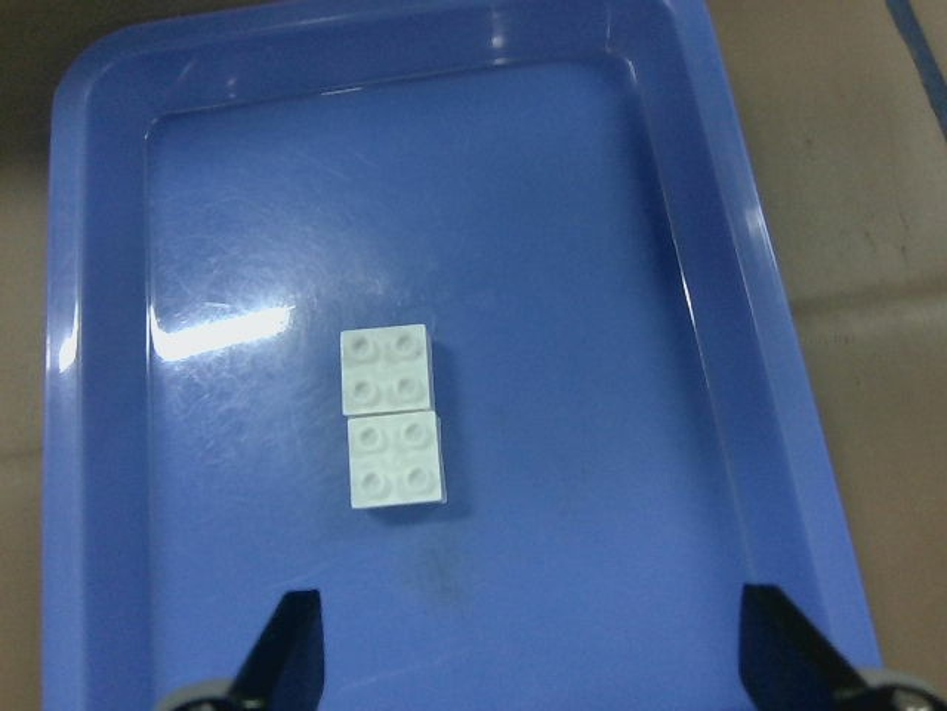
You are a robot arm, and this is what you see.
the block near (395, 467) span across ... 3.2 cm
